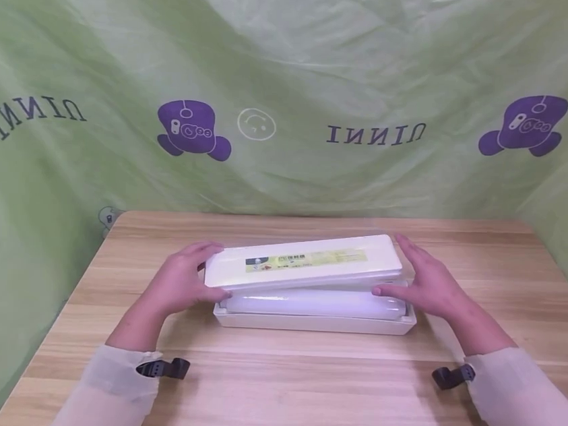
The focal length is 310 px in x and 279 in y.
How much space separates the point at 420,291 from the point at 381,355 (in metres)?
0.159

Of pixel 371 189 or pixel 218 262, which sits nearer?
pixel 218 262

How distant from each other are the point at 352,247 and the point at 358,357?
20.8 cm

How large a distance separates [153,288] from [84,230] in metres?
0.382

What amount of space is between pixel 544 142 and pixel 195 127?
654 millimetres

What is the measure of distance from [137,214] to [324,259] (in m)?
0.504

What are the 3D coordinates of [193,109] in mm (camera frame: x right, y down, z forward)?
(-156, -198, 543)

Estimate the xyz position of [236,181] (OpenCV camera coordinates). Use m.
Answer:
(-0.102, -0.077, 0.679)

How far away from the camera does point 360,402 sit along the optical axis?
19.28 inches

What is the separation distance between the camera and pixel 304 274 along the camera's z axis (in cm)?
53.0

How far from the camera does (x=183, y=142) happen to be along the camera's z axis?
0.589m

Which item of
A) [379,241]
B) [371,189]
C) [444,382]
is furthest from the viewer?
[371,189]

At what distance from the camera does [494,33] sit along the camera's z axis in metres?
0.432

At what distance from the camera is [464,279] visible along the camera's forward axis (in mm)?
631

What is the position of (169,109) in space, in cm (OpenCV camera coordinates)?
(-19.4, -19.6, 53.6)

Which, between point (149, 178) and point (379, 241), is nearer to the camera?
point (379, 241)

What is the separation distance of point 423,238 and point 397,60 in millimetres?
438

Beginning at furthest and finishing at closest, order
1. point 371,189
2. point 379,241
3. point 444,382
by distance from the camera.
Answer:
point 371,189 → point 379,241 → point 444,382

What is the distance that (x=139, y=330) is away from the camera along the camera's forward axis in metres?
0.438

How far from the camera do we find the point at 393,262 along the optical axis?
537 millimetres

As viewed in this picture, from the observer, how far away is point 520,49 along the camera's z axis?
0.462 meters

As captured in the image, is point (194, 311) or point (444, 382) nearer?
point (444, 382)

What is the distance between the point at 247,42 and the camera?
435mm
